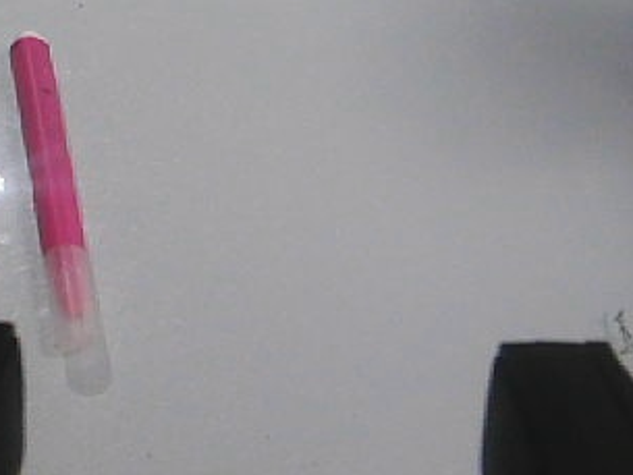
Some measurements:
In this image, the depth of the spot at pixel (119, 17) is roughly 41.9 centimeters.
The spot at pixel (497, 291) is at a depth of 38.0 centimeters.
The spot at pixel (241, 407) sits 35.0 centimeters from the camera.
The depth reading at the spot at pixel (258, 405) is 35.1 centimeters.
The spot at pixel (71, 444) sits 33.7 centimeters from the camera.
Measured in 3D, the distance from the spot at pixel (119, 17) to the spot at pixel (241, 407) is 17.5 centimeters.
